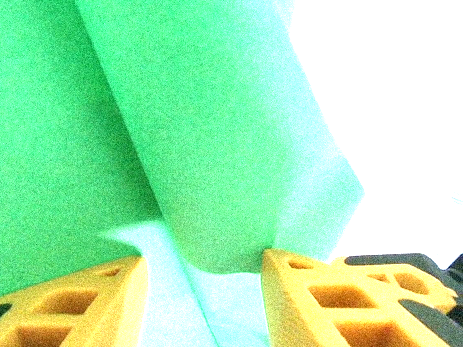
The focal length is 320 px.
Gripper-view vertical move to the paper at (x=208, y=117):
up
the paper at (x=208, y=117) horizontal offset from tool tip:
right by 0.002 m
